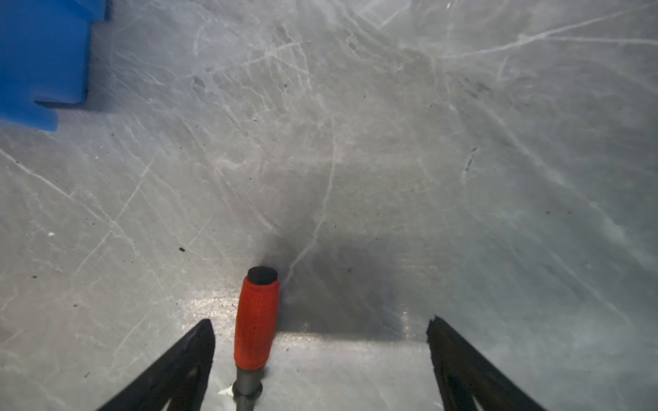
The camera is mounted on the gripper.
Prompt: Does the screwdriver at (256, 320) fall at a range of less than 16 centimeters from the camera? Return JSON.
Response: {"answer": true}

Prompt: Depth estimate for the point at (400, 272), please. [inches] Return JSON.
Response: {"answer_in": 4.8}

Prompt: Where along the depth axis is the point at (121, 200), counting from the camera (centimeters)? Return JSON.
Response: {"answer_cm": 12.2}

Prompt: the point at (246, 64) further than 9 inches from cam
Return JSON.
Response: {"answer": false}

